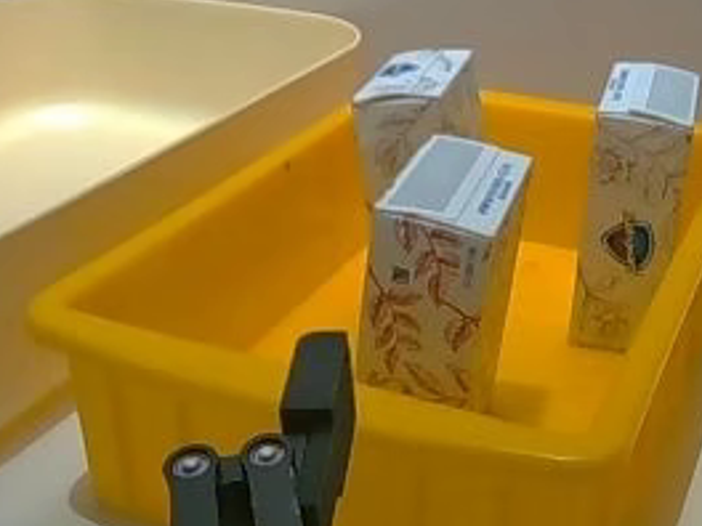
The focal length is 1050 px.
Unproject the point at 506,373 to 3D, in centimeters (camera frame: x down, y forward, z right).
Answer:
(4.2, 39.9, 6.0)

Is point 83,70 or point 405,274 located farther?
point 83,70

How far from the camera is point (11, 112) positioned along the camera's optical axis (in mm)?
657

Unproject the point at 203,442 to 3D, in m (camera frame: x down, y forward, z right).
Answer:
(0.049, 0.304, -0.039)

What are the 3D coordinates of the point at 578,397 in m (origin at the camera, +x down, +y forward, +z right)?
(0.049, 0.383, 0.084)

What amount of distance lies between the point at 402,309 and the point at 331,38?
0.301m

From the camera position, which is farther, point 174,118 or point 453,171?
point 174,118

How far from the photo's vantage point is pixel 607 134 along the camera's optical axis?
36.2 cm

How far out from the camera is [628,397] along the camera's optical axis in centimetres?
26.4

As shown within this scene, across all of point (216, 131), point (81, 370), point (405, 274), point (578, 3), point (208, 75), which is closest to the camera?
point (405, 274)

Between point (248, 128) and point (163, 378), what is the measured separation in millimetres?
184

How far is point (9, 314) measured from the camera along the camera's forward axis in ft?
1.177

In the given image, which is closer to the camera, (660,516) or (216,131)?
(660,516)

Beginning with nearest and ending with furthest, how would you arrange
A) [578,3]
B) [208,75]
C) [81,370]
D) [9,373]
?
[81,370], [9,373], [578,3], [208,75]

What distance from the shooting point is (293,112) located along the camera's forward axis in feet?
1.585

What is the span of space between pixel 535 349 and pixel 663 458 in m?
0.077

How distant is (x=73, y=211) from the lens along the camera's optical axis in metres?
0.369

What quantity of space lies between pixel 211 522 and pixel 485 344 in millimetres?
170

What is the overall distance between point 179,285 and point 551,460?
0.170 m

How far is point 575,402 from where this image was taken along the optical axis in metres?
0.380

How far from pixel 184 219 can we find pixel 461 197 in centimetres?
11.4

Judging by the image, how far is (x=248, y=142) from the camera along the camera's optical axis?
0.453m

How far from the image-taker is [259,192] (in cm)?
40.6
